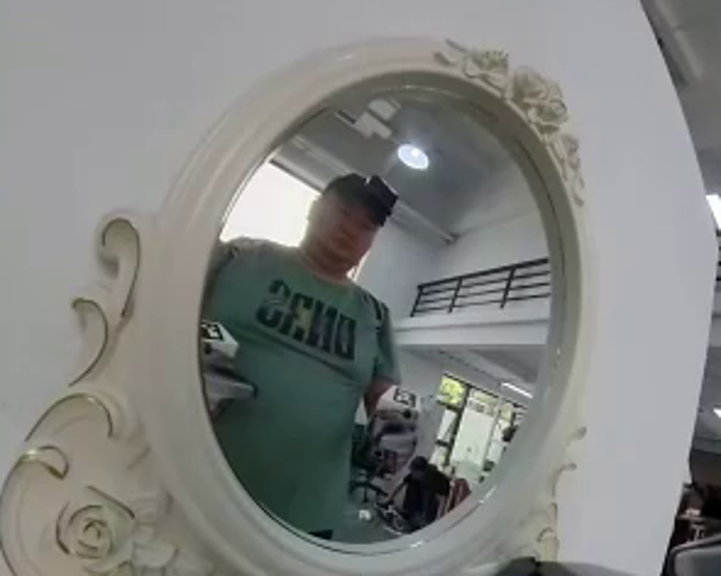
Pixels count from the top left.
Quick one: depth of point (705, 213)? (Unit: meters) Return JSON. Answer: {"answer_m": 0.910}
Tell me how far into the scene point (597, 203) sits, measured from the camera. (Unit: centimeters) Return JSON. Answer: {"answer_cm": 54.4}
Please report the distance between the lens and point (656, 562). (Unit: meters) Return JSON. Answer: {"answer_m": 0.608}
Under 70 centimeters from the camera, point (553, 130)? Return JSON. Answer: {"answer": true}
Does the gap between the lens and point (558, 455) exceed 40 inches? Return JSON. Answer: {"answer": false}
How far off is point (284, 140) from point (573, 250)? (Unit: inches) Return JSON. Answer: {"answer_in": 16.6}
